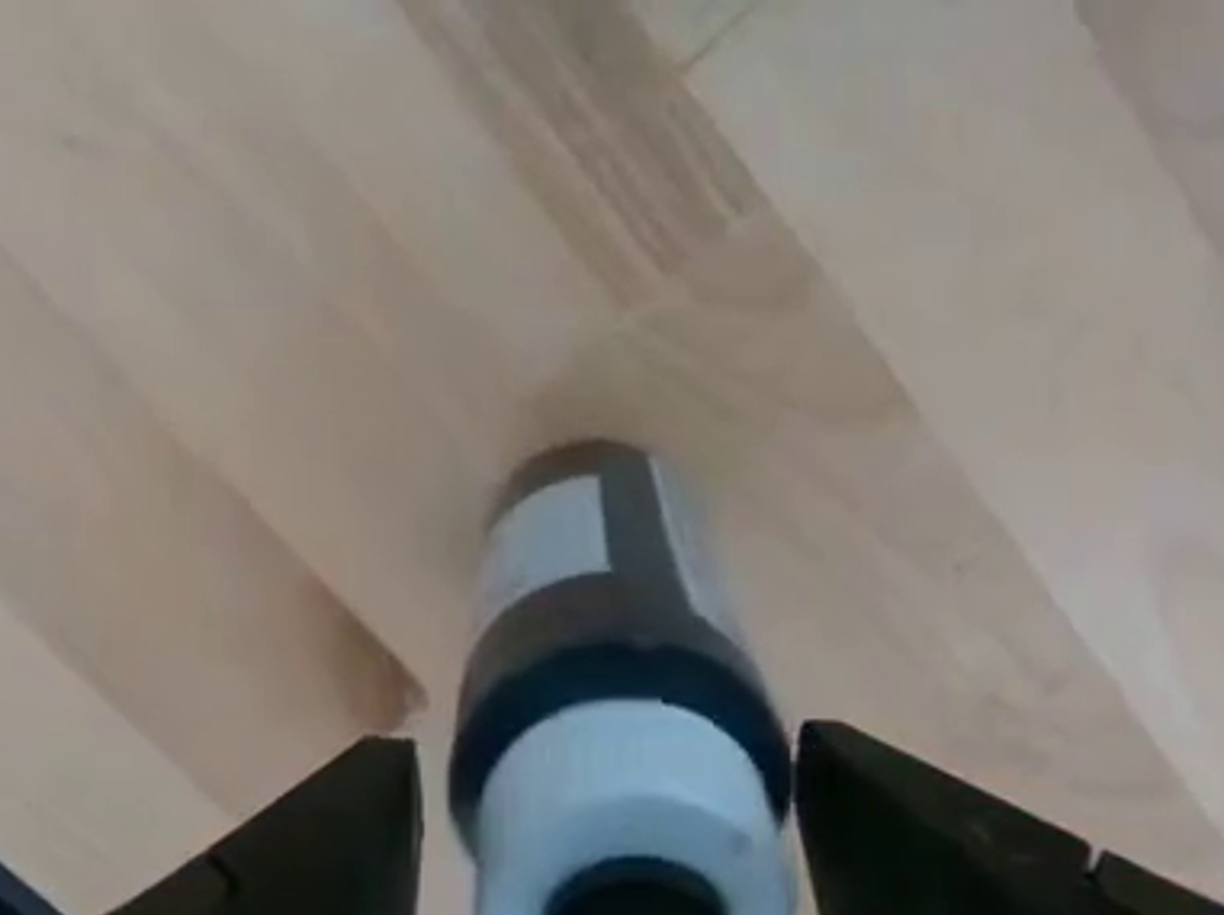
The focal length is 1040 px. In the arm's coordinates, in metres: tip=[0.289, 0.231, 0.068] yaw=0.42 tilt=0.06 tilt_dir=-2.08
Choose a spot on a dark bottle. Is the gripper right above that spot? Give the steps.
Dark bottle: at (586, 595)
Where the gripper would land: (612, 760)
Offset right in the picture ≈ -0.003 m
Offset up in the picture ≈ 0.018 m
Picture right, in the arm's axes = (cos(yaw), sin(yaw)) = (cos(0.42), sin(0.42)) = (0.913, 0.408)
Picture up, in the arm's axes = (-sin(yaw), cos(yaw)) = (-0.408, 0.913)
Move = offset right × picture right + offset up × picture up = -0.003 × (0.913, 0.408) + 0.018 × (-0.408, 0.913) = (-0.010, 0.015) m
Target = tip + move = (0.289, 0.231) + (-0.010, 0.015) = (0.279, 0.246) m
Distance to move = √((-0.010)² + 0.015²) = 0.018 m
Lined up (within 0.02 m)? 0.018 < 0.02, so yes
